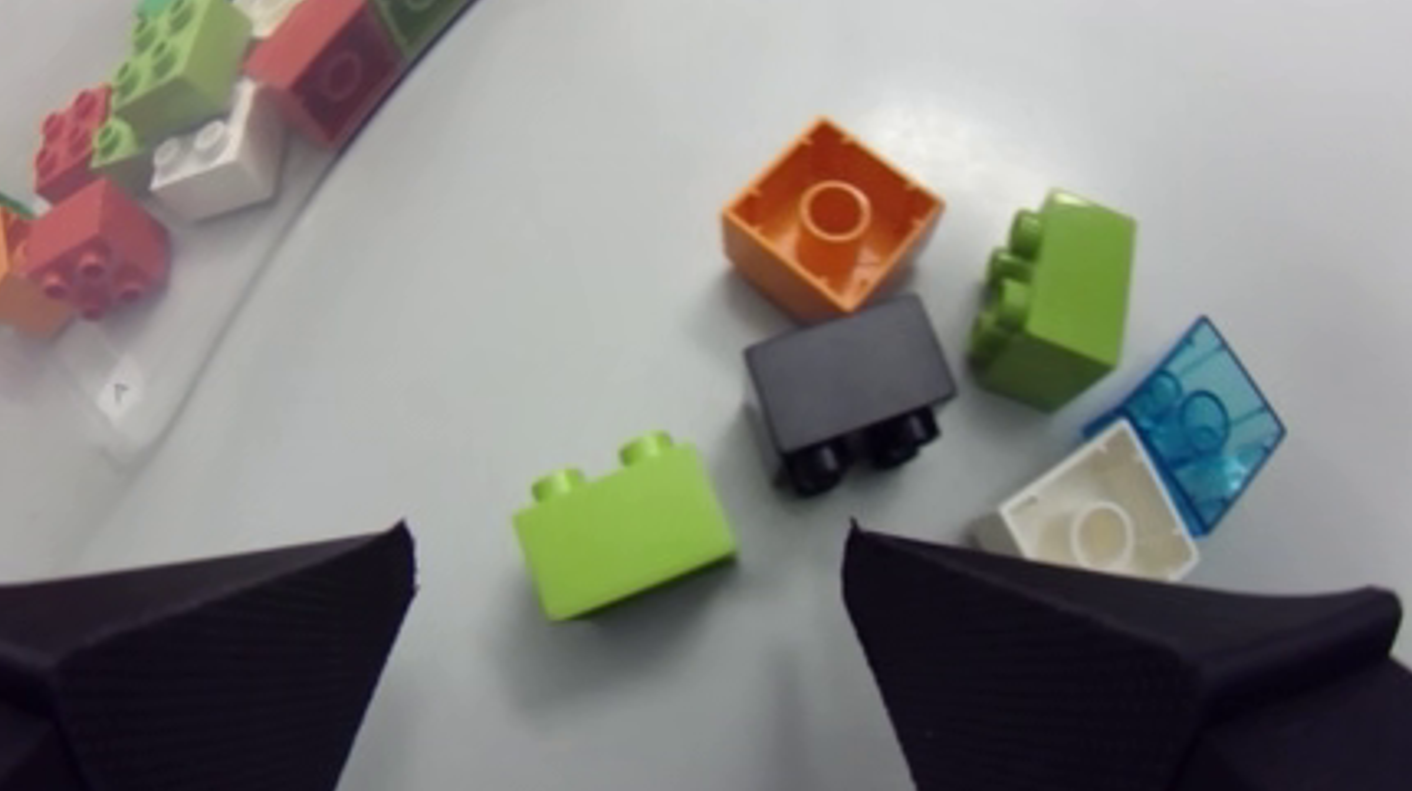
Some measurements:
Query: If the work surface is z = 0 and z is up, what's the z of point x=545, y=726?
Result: 0.0 centimeters.
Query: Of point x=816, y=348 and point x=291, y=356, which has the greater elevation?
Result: Point x=816, y=348.
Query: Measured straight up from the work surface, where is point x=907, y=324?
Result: 3.1 centimeters.
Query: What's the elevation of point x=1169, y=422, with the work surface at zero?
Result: 1.9 centimeters.
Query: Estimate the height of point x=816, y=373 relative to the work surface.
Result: 3.1 centimeters.
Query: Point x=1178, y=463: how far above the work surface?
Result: 1.9 centimeters.
